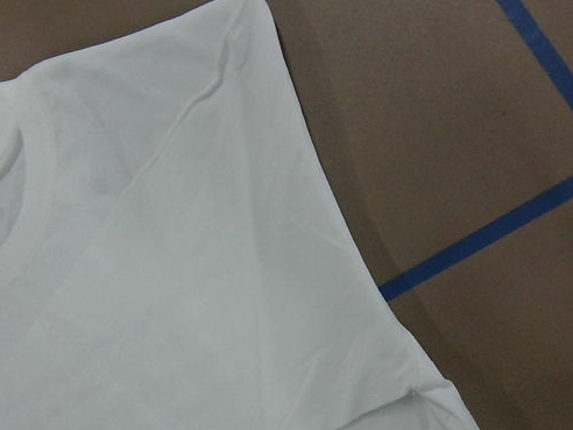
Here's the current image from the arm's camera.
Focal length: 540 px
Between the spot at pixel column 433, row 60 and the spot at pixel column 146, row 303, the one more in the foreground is the spot at pixel column 433, row 60.
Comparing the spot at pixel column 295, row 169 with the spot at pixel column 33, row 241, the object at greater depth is the spot at pixel column 33, row 241.
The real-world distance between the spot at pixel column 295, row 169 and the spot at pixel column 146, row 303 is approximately 14 cm.
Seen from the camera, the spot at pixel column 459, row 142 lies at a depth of 30 cm.
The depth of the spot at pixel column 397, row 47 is 31 cm.
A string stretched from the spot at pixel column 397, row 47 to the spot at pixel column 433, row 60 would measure 2 cm.
